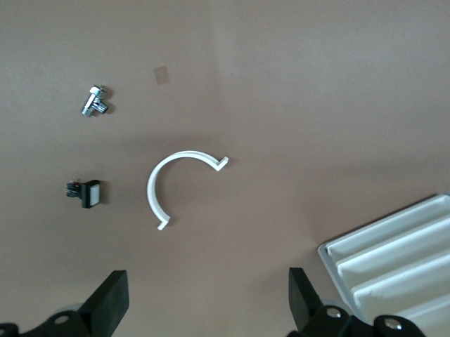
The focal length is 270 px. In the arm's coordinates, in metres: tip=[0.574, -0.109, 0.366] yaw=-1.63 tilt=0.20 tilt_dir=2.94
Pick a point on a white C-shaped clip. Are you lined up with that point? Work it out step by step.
White C-shaped clip: at (163, 217)
Where the gripper would land: (226, 148)
Error right in the image ≈ -0.127 m
Error up in the image ≈ -0.130 m
Image right, in the arm's axes = (cos(yaw), sin(yaw)) = (cos(-1.63), sin(-1.63)) = (-0.059, -0.998)
Image up, in the arm's axes = (-sin(yaw), cos(yaw)) = (0.998, -0.059)
Move = error right * image right + error up * image up = -0.127 * (-0.059, -0.998) + (-0.130) * (0.998, -0.059) = (-0.122, 0.134) m
Target = tip + move = (0.574, -0.109) + (-0.122, 0.134) = (0.452, 0.025) m
Length of the move = sqrt((-0.122)^2 + 0.134^2) = 0.181 m
Lined up (within 0.02 m)? 0.181 >= 0.02, so no
